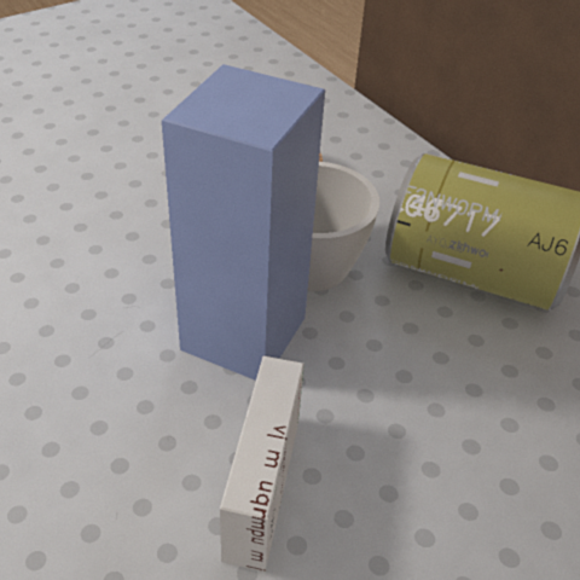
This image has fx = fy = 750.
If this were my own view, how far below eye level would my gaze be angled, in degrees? 44 deg
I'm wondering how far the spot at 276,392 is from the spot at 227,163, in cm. 11 cm
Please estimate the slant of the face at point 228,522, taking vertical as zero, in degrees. 0 deg
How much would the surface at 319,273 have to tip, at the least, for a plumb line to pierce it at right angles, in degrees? 74 deg
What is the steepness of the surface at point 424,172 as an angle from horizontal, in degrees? 11 deg
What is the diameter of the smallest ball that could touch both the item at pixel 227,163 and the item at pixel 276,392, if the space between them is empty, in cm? 2 cm
